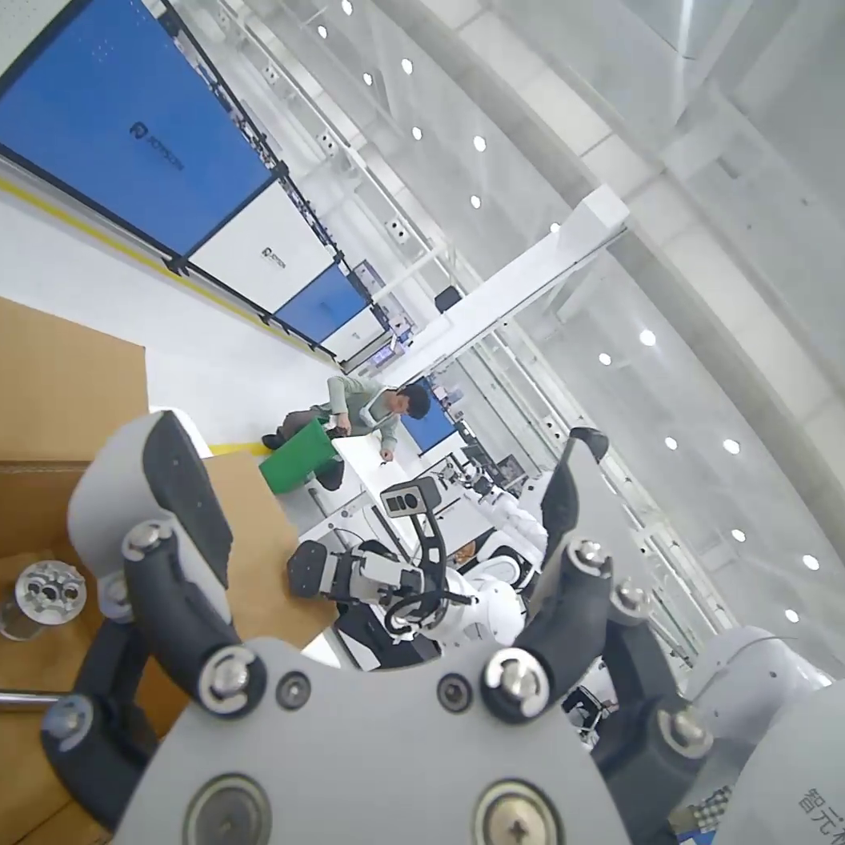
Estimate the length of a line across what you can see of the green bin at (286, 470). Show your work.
True span: about 22.5 cm
Edge pixels: (285, 443), (310, 473)
Span in the image = sqrt((310 - 285)^2 + (473 - 443)^2) = 39 px
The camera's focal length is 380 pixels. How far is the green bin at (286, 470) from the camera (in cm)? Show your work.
Depth = focal length * true span / span in the image = 380 * 22.5 / 39 = 219.2 cm
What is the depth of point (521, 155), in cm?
491.7
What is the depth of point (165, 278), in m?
2.766
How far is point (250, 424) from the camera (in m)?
2.544
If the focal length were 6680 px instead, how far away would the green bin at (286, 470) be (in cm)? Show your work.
Depth = focal length * true span / span in the image = 6680 * 22.5 / 39 = 3853.8 cm
